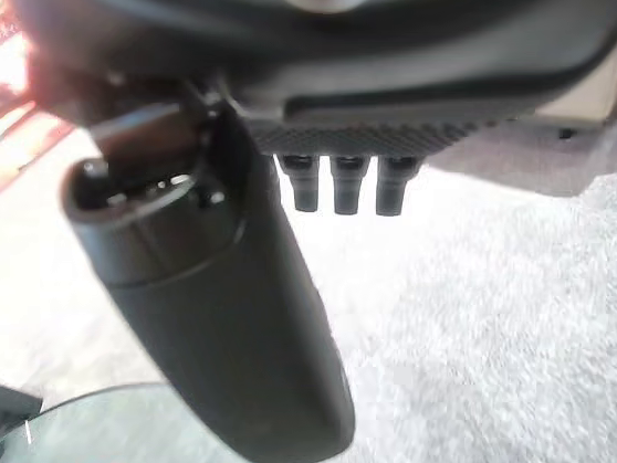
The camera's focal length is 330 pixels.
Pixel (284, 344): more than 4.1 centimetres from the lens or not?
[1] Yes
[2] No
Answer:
[1] Yes
